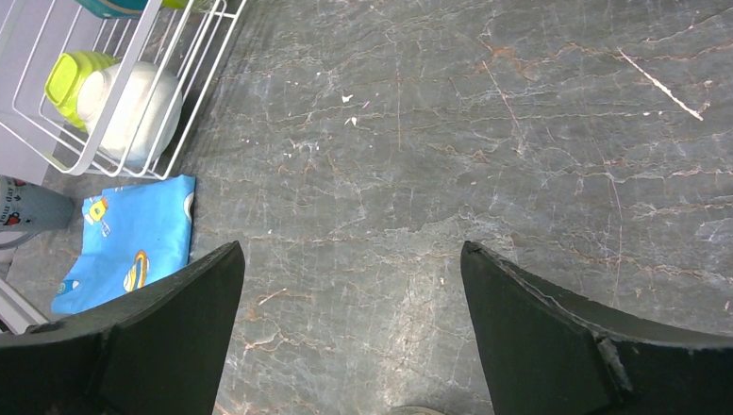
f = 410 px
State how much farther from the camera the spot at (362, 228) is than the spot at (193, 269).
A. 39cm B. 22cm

B.

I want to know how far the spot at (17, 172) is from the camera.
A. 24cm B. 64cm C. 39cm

B.

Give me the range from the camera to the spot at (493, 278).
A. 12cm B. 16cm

A.

